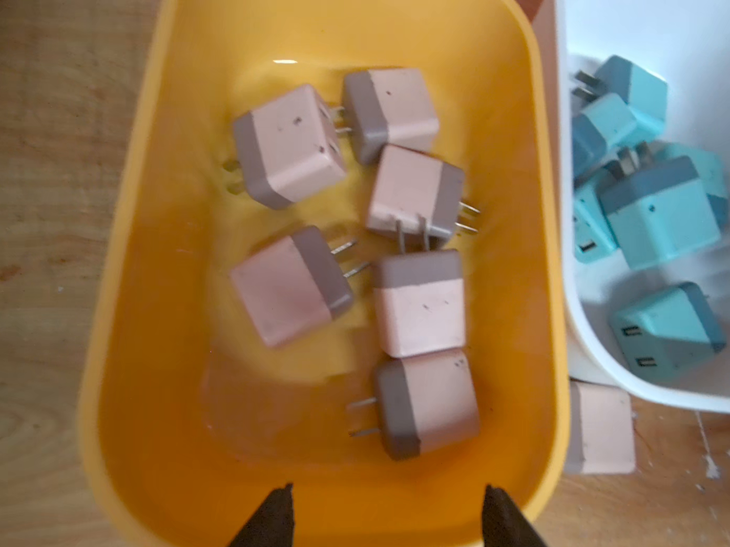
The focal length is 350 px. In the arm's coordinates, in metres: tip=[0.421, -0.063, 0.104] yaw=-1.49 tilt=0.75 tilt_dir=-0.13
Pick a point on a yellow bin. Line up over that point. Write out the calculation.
Yellow bin: at (211, 418)
Spot straight below the gripper: (351, 460)
Offset right in the picture: about -0.066 m
Offset up in the picture: about 0.019 m
Picture right, in the arm's axes = (cos(yaw), sin(yaw)) = (cos(-1.49), sin(-1.49)) = (0.081, -0.997)
Picture up, in the arm's axes = (-sin(yaw), cos(yaw)) = (0.997, 0.081)
Move = offset right * picture right + offset up * picture up = -0.066 * (0.081, -0.997) + 0.019 * (0.997, 0.081) = (0.014, 0.067) m
Goal = tip + move = (0.421, -0.063) + (0.014, 0.067) = (0.435, 0.004) m
Distance to move = sqrt(0.014^2 + 0.067^2) = 0.068 m
Lined up before moving (within 0.02 m)? 0.068 >= 0.02, so no
